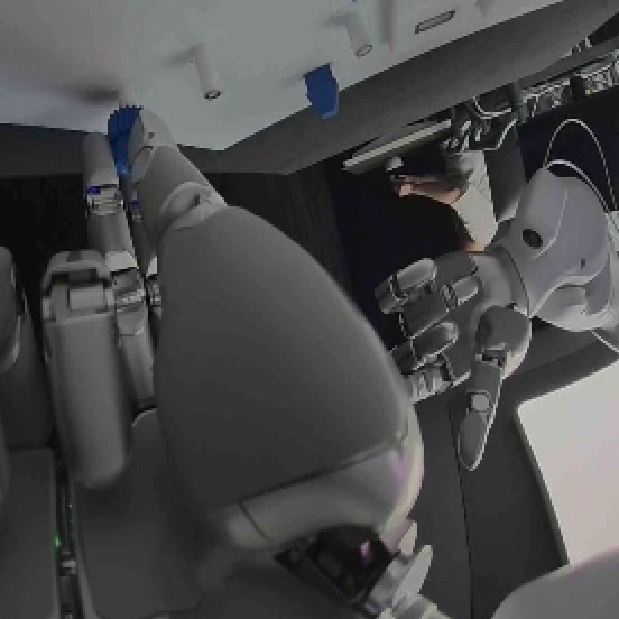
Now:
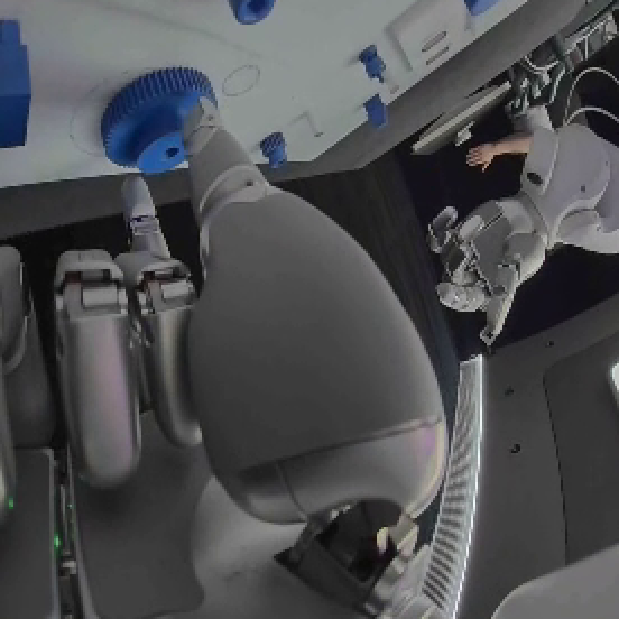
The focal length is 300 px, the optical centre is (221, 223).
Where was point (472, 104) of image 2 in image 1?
[409, 133]
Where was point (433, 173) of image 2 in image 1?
[356, 190]
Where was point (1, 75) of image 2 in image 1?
moved
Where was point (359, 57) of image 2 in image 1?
out of view
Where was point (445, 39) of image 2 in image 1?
out of view
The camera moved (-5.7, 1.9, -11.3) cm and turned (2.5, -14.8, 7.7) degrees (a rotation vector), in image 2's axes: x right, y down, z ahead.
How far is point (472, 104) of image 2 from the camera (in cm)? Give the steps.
Match in image 1: (409, 133)
Lens distortion: too large to triangulate
Depth by eye ≈ 119.7 cm
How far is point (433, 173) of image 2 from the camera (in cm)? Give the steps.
Match in image 1: (356, 190)
Lens distortion: too large to triangulate
Depth by eye ≈ 222.0 cm
